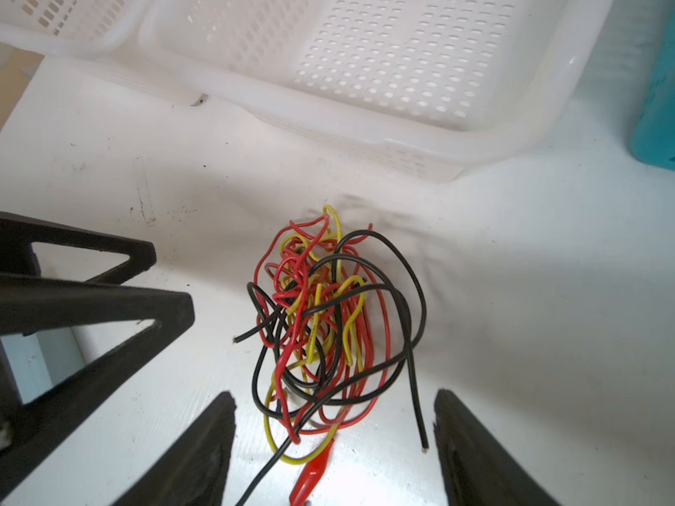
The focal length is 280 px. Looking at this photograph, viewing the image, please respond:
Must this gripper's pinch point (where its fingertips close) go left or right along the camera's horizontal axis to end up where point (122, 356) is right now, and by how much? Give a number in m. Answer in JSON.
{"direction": "left", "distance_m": 0.085}

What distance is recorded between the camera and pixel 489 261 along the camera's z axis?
0.657ft

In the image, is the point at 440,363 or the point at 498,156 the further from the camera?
the point at 440,363

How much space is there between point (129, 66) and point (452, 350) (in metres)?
0.328

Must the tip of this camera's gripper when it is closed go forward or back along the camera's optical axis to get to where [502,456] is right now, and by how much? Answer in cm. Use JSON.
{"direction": "back", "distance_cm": 2.6}

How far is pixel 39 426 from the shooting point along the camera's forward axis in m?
0.097

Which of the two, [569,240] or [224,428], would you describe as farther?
[569,240]

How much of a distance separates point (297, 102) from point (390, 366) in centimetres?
16.6

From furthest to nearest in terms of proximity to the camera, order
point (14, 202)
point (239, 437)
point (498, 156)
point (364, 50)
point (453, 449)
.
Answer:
point (14, 202) → point (364, 50) → point (239, 437) → point (498, 156) → point (453, 449)

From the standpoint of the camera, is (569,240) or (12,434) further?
(569,240)

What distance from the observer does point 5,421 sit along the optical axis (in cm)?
9.0

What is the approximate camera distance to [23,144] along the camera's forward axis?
379 millimetres

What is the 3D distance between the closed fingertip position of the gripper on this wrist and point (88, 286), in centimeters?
10.0

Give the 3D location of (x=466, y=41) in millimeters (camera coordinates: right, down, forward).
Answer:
(111, -171, 241)

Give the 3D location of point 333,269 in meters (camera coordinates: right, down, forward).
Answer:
(-0.003, 0.010, 0.195)

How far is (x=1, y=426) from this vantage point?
89 mm

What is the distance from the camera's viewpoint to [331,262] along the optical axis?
19.5 centimetres

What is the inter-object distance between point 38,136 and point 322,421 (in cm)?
50.1

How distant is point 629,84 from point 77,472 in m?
0.518

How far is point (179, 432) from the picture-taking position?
8.92 inches

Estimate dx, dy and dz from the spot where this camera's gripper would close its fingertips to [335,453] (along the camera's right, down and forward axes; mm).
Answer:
(0, 80, 100)

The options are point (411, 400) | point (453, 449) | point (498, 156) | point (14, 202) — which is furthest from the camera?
point (14, 202)

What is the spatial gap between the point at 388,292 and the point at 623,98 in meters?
0.214

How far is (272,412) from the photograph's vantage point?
18.8 cm

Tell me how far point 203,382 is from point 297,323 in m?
0.123

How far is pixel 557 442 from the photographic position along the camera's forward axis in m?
0.168

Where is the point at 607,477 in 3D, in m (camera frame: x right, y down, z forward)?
(0.148, 0.116, 0.159)
